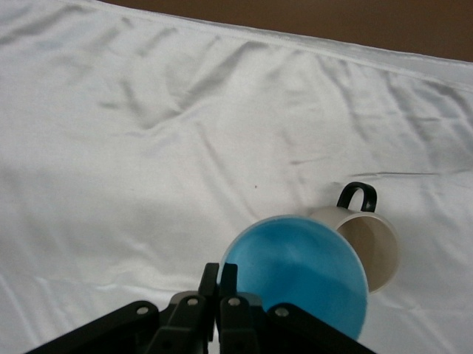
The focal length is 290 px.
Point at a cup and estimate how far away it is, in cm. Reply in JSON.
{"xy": [370, 234], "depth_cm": 34.2}
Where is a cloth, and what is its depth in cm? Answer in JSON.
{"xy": [158, 133], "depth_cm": 36.1}
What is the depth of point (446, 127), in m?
0.41
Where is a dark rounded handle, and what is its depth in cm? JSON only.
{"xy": [368, 206], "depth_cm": 34.2}
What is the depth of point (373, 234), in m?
0.34
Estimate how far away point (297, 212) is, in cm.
38.9
